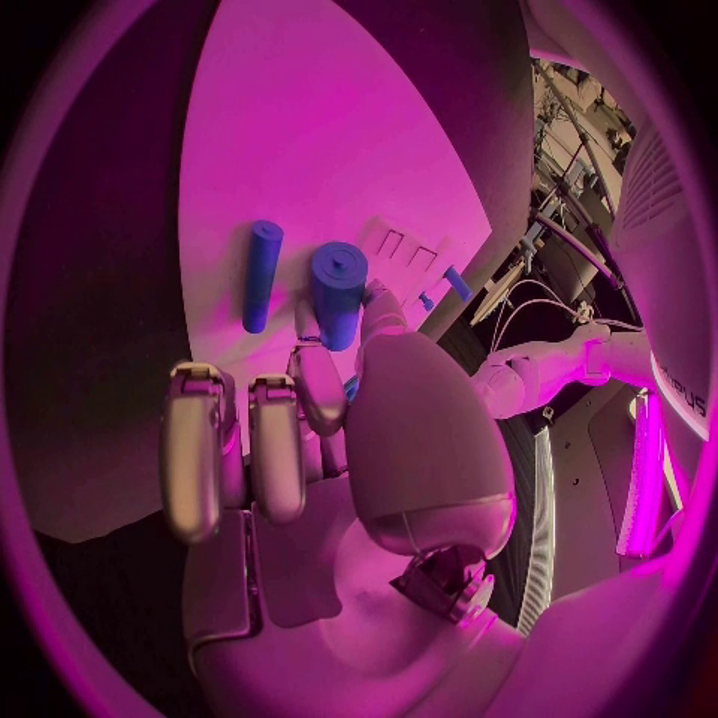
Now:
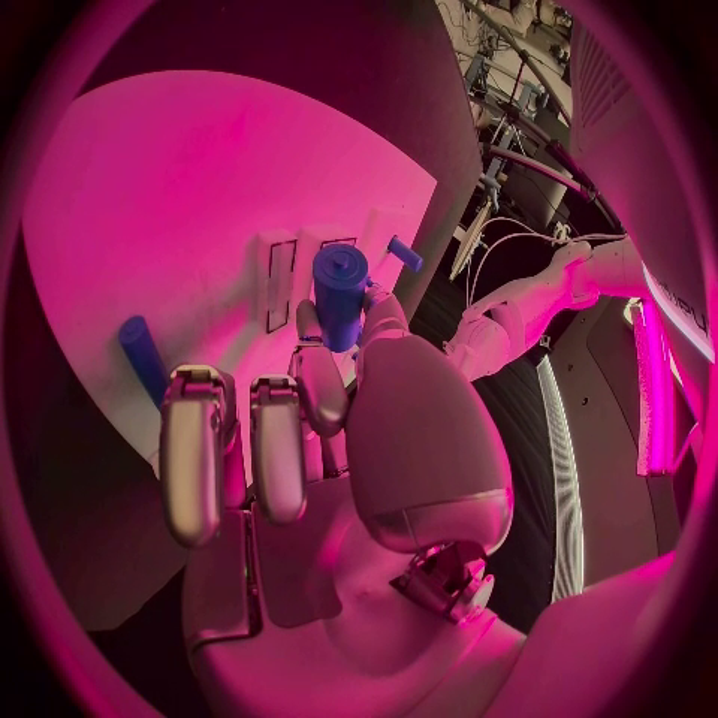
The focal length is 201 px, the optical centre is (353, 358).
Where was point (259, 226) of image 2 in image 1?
[380, 208]
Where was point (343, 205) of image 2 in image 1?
[431, 223]
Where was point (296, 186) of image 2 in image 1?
[412, 191]
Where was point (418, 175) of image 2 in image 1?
[481, 221]
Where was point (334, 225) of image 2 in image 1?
[421, 235]
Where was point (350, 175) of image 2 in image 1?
[443, 201]
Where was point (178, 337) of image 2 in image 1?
[286, 264]
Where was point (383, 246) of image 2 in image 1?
[443, 270]
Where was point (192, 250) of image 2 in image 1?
[333, 195]
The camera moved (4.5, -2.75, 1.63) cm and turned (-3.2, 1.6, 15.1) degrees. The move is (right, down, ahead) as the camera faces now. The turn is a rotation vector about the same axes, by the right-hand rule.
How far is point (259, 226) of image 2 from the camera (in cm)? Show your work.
In image 1: (380, 208)
Lens distortion: too large to triangulate
Depth ≈ 9.6 cm
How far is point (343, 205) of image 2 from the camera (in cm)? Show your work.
In image 1: (431, 223)
Lens distortion: too large to triangulate
Depth ≈ 13.9 cm
